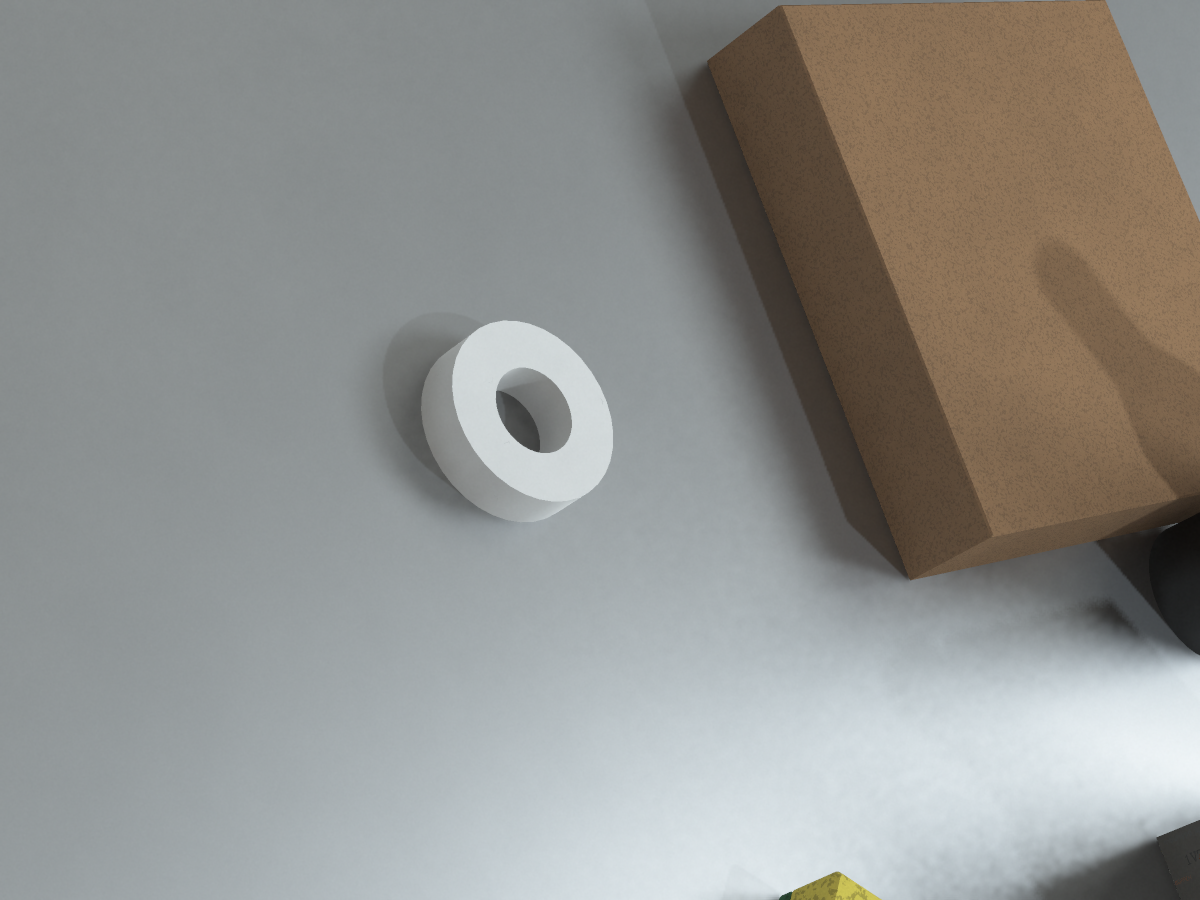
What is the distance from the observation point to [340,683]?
0.948m

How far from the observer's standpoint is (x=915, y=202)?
1.146 m

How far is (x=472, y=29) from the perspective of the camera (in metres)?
1.103

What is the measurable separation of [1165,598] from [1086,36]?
0.242 m

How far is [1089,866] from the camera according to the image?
1.127 m

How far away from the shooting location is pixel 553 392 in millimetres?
1033

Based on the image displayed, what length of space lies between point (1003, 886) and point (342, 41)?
390mm

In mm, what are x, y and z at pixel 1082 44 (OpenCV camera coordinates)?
(204, -171, 1257)

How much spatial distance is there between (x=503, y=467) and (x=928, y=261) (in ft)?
0.730

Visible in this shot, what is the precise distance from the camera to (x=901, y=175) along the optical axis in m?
1.148

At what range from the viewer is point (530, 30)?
1.122 metres

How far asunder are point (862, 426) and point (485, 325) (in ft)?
0.605

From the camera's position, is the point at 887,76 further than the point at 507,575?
Yes

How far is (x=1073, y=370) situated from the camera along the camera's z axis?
116.5 cm

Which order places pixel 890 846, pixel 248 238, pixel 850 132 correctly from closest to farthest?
pixel 248 238 → pixel 890 846 → pixel 850 132

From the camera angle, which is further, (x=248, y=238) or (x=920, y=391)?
(x=920, y=391)

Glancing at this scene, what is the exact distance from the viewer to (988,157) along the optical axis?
1186 millimetres

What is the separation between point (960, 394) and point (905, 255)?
0.058 m

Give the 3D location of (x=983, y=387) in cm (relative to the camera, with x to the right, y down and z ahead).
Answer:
(14.5, -2.4, 112.7)

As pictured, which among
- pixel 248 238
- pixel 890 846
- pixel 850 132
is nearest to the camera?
pixel 248 238

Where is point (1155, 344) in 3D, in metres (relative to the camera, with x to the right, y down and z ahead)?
(0.225, -0.043, 1.204)

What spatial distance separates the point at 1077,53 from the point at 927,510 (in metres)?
0.245
